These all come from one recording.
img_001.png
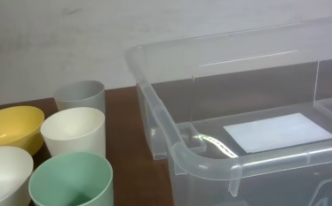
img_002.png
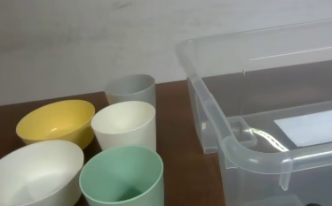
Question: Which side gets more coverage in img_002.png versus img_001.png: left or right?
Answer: left

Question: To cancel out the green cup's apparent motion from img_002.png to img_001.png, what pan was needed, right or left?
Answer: left

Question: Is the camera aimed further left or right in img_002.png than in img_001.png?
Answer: left

